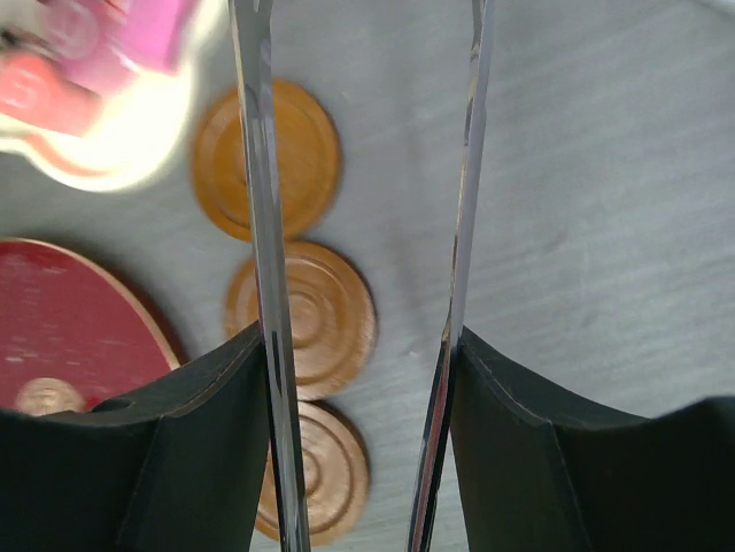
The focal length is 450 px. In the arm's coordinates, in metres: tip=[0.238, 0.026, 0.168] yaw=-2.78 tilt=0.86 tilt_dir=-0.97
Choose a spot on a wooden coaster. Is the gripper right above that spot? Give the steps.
Wooden coaster: pixel (310, 158)
Where the gripper would land: (425, 293)
Error right in the picture ≈ -0.076 m
Error up in the picture ≈ 0.088 m
Picture right, in the arm's axes = (cos(yaw), sin(yaw)) = (cos(-2.78), sin(-2.78)) = (-0.935, -0.354)
Picture up, in the arm's axes = (-sin(yaw), cos(yaw)) = (0.354, -0.935)
Move = error right · picture right + error up · picture up = -0.076 · (-0.935, -0.354) + 0.088 · (0.354, -0.935) = (0.102, -0.055) m
Goal = tip + move = (0.238, 0.026) + (0.102, -0.055) = (0.340, -0.029) m
Length of the move = √(0.102² + (-0.055)²) = 0.116 m
Lined up (within 0.02 m)? 0.116 ≥ 0.02, so no
